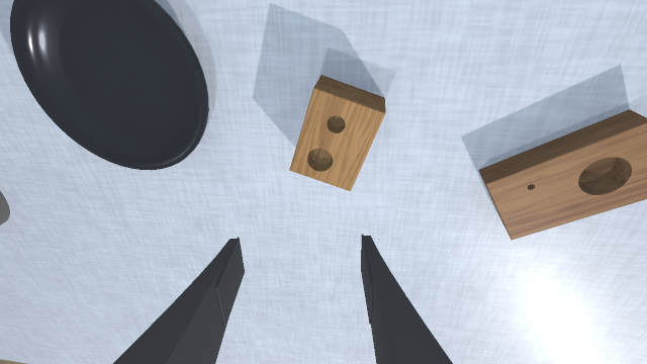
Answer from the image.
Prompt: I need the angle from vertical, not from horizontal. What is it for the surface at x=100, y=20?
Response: Approx. 90 deg

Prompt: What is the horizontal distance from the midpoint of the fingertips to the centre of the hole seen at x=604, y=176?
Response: Approx. 17.4 cm

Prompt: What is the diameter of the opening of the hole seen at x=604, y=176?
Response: Approx. 2.9 cm

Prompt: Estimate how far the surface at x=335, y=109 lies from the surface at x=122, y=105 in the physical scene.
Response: Approx. 17.1 cm

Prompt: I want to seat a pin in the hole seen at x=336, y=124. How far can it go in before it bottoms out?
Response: Approx. 1.0 cm

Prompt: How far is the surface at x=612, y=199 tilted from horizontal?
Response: Approx. 0 deg

